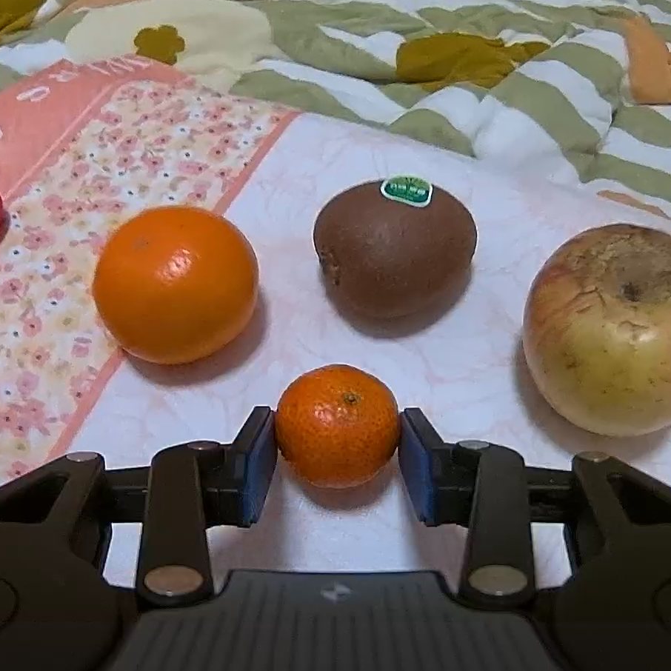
(1) If the robot picked up the cloth at (409, 23), which way would it have to carry it in the image to reach the kiwi, down or up?
Solution: Down.
(2) Is the kiwi narrow enough for the fingers, given they open to 100 mm? (yes/no)
Solution: Yes.
(3) to bring the cloth at (409, 23) to the kiwi, closer to camera or farther from camera?
Solution: Closer.
